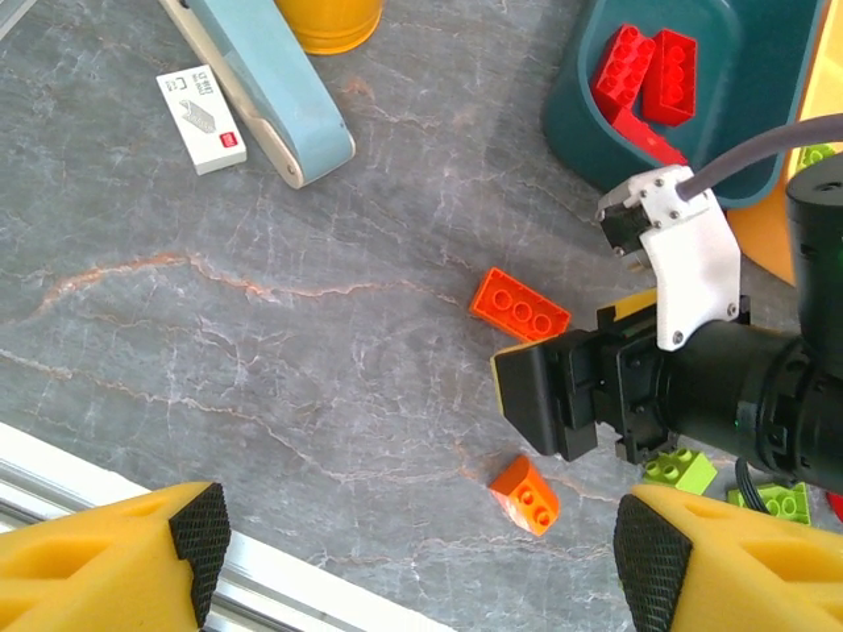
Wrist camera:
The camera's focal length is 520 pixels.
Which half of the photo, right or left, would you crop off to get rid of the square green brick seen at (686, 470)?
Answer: right
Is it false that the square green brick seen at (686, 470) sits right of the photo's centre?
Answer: no
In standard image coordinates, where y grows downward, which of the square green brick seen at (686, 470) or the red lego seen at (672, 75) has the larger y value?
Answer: the square green brick
